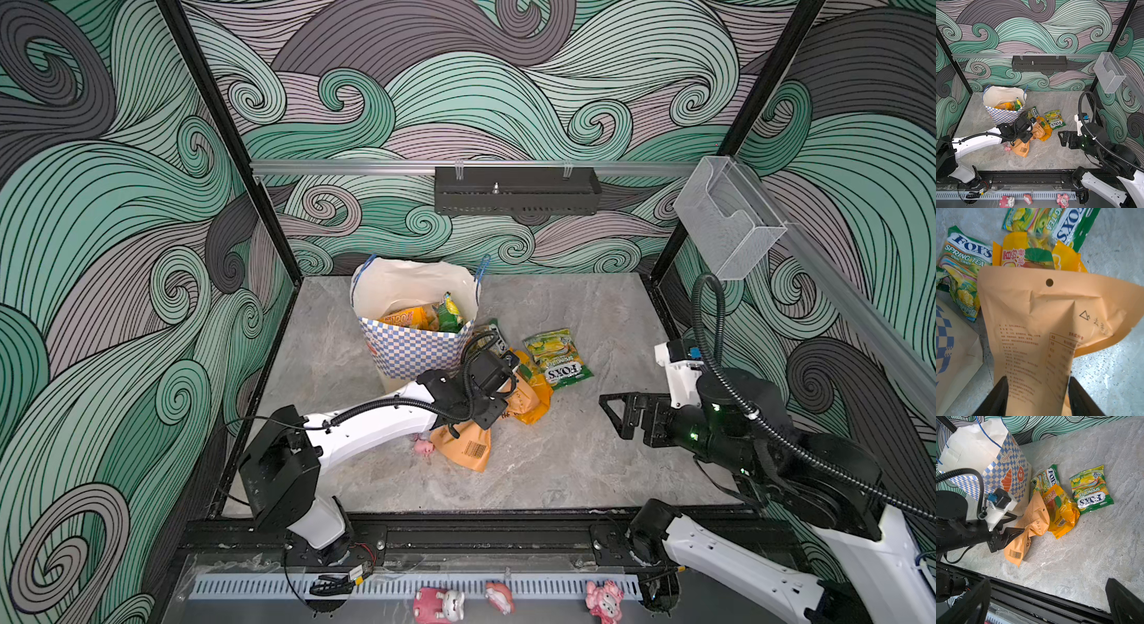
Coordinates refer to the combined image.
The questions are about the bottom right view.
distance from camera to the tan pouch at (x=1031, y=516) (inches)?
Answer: about 16.3in
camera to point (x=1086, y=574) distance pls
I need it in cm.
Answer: about 36.5cm
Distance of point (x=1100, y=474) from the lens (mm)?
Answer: about 405mm
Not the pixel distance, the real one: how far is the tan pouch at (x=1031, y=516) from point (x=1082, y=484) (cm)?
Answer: about 22.0cm
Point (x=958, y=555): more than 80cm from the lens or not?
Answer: no
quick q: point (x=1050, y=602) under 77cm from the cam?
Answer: yes
